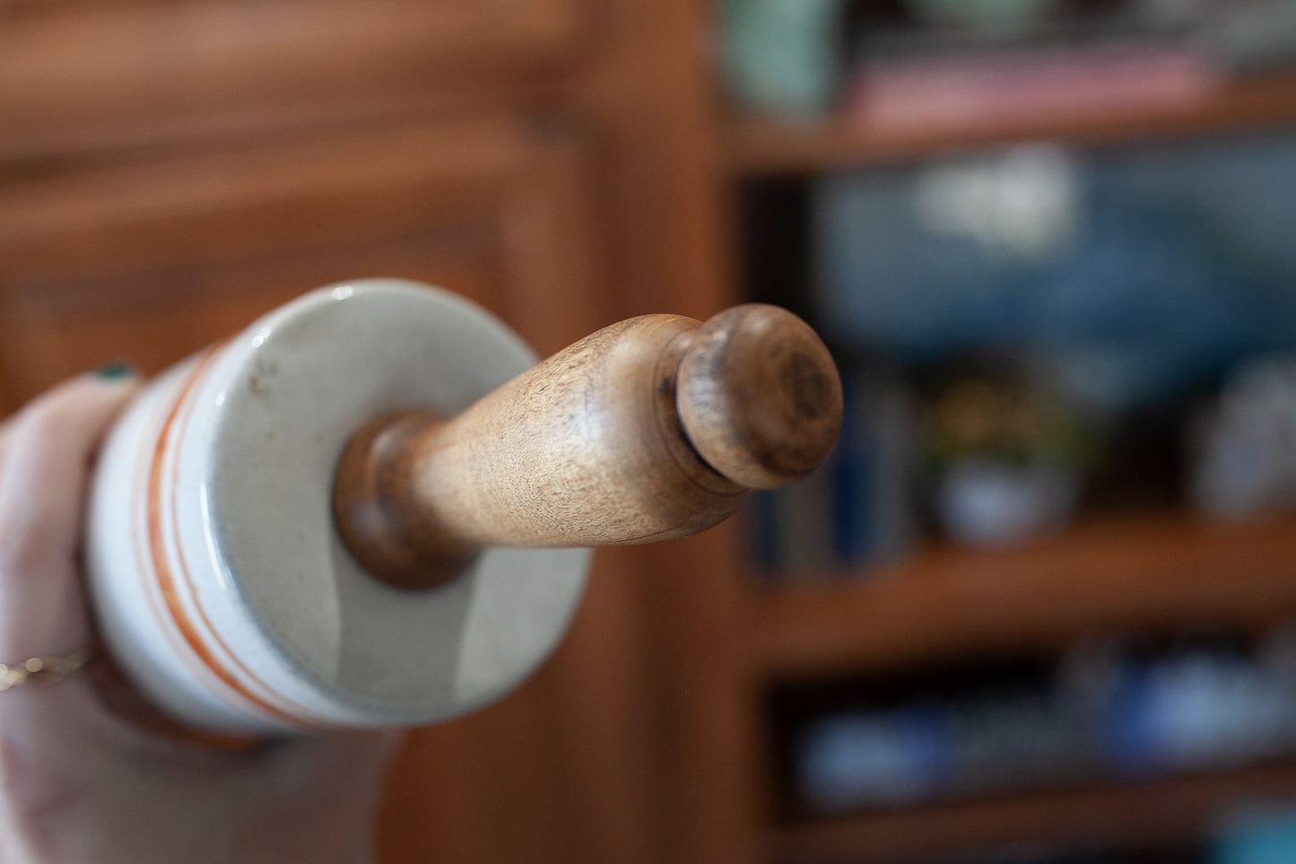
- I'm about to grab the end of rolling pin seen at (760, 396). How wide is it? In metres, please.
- It's about 0.027 m across.
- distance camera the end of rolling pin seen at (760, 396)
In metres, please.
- Approximately 0.191 m.
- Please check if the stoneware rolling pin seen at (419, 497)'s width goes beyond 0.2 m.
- No.
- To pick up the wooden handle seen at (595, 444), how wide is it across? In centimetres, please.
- That'd be about 3.1 cm.
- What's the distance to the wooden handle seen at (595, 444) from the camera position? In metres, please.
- It's 0.203 m away.
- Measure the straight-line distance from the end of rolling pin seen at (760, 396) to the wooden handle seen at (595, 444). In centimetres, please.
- ~2.8 cm
